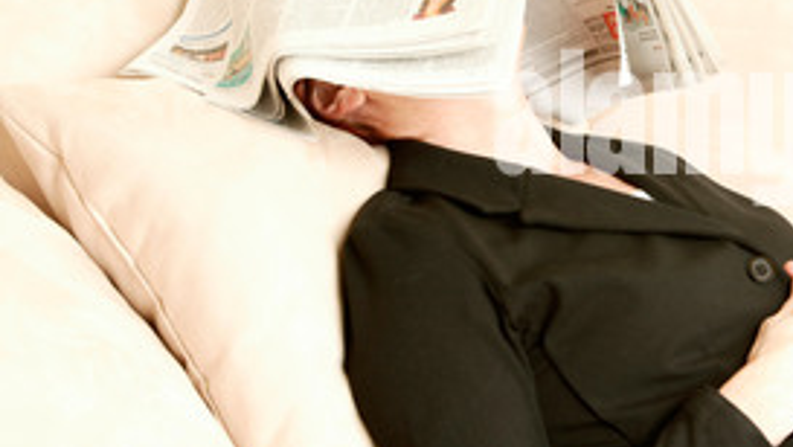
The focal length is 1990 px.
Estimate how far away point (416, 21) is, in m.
1.482
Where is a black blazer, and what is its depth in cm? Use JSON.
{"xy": [605, 375], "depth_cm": 154.5}
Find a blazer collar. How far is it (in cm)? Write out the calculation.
Pixel: (567, 193)
Opposite edges: (390, 166), (745, 239)
Apparent size = √((745 - 390)² + (239 - 166)²) = 362 px
Real size ≈ 29.6 cm
Depth = focal length · real size / apparent size = 1990 · 29.6 / 362 = 162.7 cm
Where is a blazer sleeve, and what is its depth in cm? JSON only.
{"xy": [498, 422], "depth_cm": 144.6}
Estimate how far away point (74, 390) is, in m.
1.375
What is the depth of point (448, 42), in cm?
146.0
